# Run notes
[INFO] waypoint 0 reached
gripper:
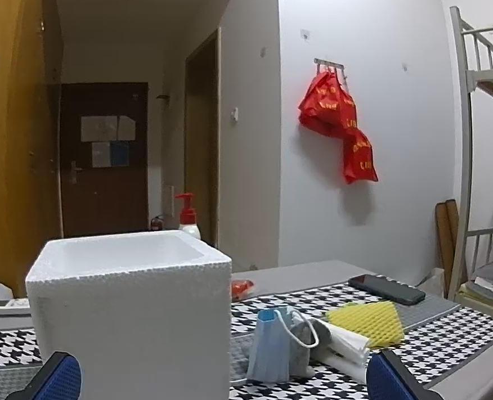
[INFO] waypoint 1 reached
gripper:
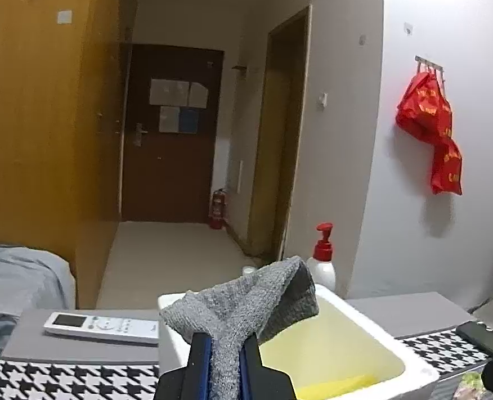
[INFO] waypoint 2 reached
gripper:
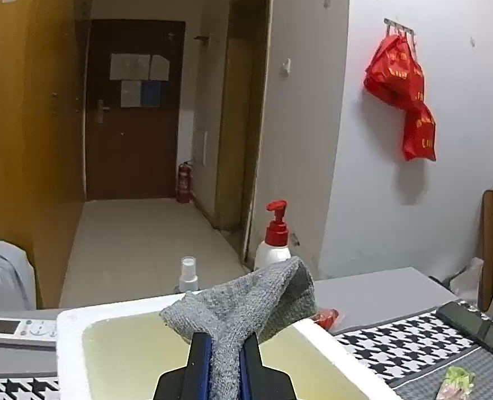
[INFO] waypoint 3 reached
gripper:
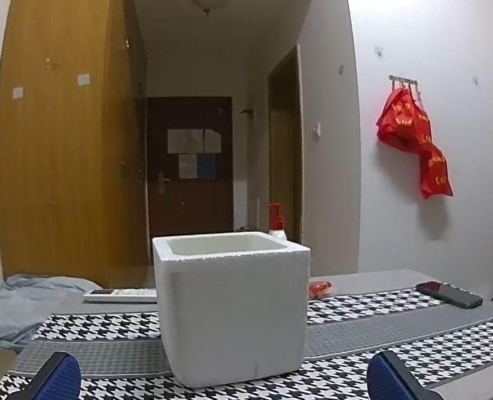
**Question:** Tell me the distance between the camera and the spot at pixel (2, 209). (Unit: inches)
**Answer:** roughly 56.5 inches

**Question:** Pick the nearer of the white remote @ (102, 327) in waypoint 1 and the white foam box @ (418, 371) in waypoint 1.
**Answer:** the white foam box

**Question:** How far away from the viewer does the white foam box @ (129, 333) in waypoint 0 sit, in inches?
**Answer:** roughly 10.3 inches

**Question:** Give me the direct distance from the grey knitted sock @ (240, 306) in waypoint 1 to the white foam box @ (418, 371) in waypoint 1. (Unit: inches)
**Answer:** roughly 7.1 inches

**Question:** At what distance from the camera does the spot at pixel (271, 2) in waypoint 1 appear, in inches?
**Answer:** roughly 112.5 inches

